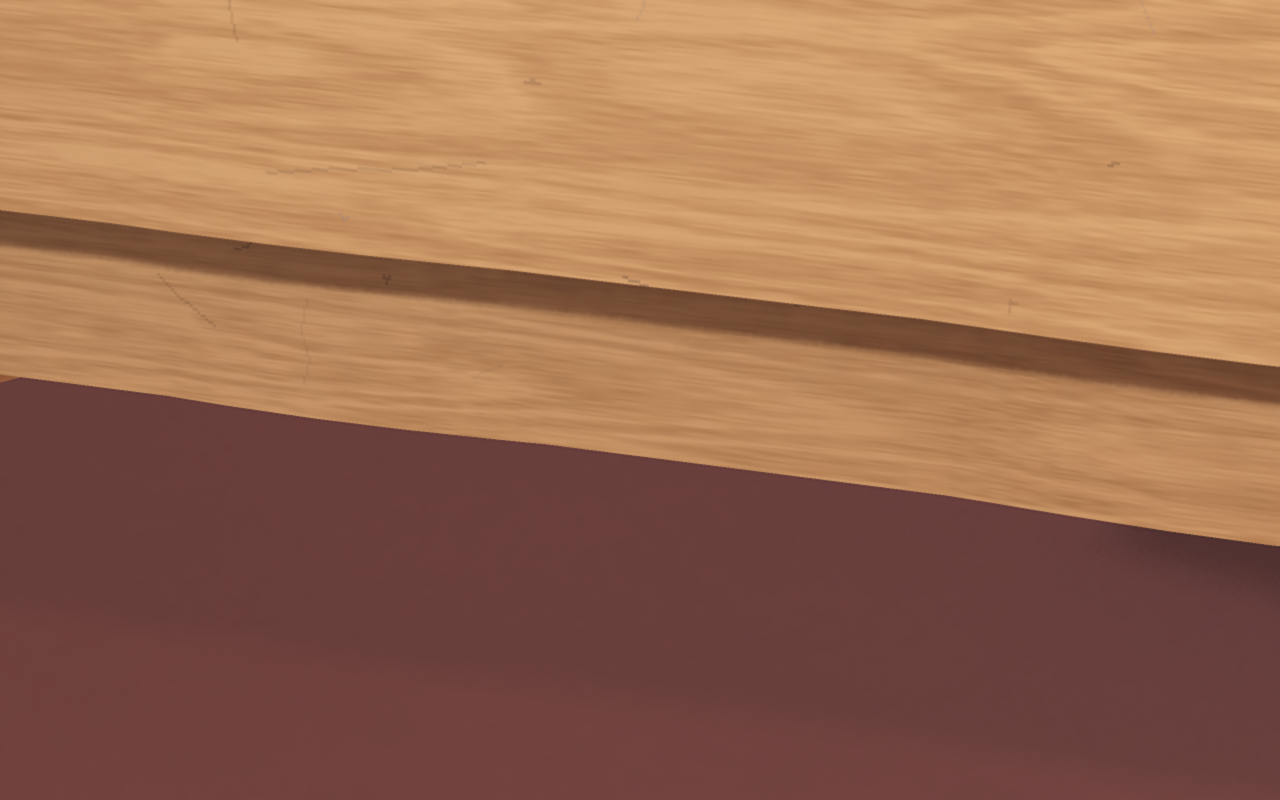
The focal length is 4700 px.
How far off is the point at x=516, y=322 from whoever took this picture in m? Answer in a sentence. The distance between the lens and the point at x=516, y=322 is 0.703 meters.
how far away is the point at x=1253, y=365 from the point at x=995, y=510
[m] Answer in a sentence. The distance of the point at x=995, y=510 from the point at x=1253, y=365 is about 0.356 meters.
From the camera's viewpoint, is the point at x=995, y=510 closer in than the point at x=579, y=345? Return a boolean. False
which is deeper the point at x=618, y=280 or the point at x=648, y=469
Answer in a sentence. Seen from the camera, of the point at x=618, y=280 and the point at x=648, y=469 the further one is the point at x=648, y=469.
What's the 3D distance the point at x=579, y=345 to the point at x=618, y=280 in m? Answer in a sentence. Between the point at x=579, y=345 and the point at x=618, y=280, the distance is 0.028 meters.
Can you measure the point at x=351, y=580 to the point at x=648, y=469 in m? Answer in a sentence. The straight-line distance between the point at x=351, y=580 and the point at x=648, y=469 is 0.097 meters.
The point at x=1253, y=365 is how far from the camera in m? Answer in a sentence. The point at x=1253, y=365 appears at a camera distance of 0.667 meters.
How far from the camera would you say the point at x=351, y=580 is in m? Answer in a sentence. Along the camera's viewing axis, the point at x=351, y=580 is 0.968 meters out.
